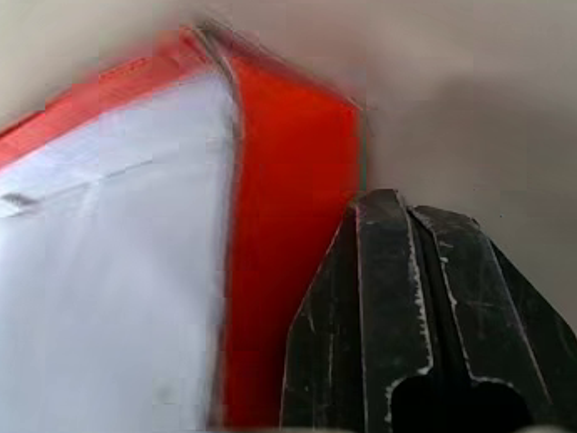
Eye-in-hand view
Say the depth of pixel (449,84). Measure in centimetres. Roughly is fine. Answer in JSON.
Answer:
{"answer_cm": 10}
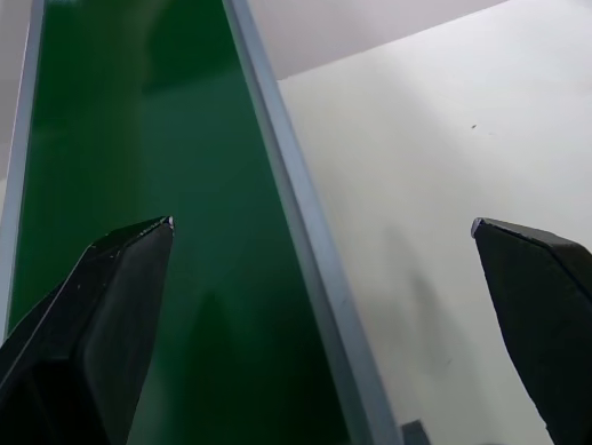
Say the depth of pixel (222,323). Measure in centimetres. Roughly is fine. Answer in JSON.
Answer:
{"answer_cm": 12}
